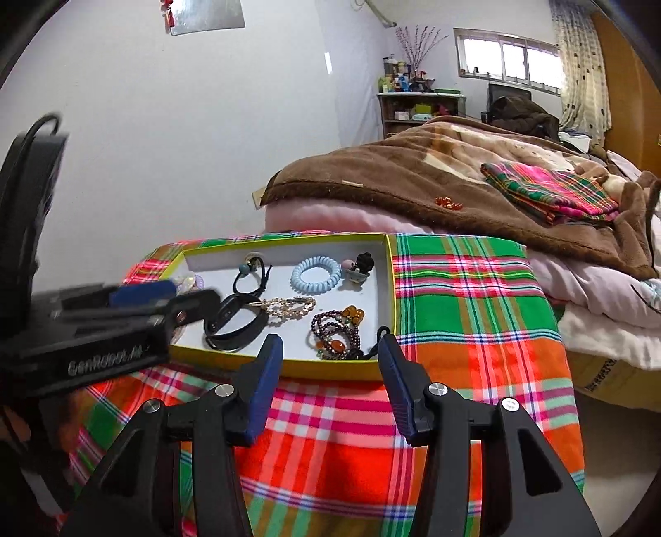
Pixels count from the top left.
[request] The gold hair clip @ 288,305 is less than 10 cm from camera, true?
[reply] No.
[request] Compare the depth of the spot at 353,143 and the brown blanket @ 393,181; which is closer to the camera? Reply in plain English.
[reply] The closer one is the brown blanket @ 393,181.
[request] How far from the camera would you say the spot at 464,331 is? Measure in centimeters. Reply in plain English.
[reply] Looks like 19.0 cm.
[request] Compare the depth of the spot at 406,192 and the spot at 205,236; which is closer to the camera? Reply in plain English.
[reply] The spot at 406,192, I think.
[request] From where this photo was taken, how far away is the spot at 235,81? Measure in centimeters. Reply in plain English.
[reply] Looks like 84.0 cm.
